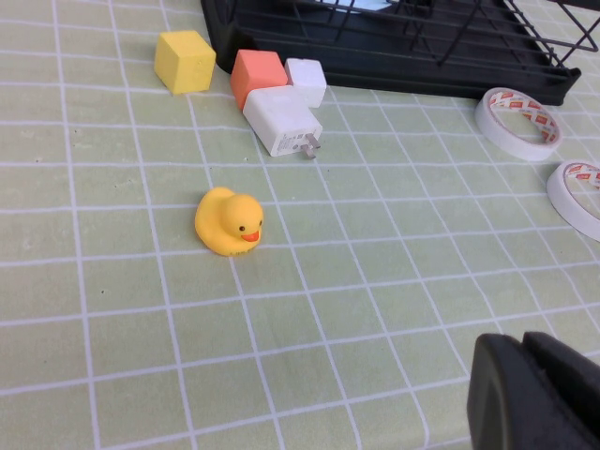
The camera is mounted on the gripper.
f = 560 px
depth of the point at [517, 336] Estimated at 0.422m.
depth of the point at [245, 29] Estimated at 0.491m.
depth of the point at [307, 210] Estimated at 0.436m.
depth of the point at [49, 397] Estimated at 0.296m.
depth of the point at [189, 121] Estimated at 0.457m.
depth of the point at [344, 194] Estimated at 0.460m.
